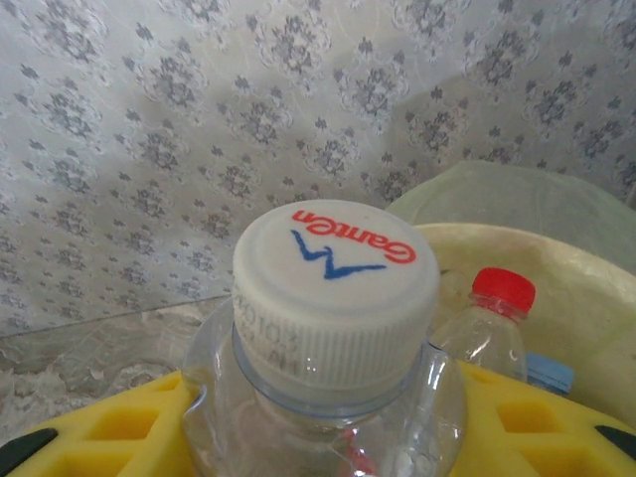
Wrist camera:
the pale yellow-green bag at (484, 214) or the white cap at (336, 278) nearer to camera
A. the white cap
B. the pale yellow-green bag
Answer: A
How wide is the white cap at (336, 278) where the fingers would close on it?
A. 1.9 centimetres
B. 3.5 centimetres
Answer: B
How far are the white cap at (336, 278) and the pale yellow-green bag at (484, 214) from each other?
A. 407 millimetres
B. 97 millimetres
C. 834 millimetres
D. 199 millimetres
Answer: D
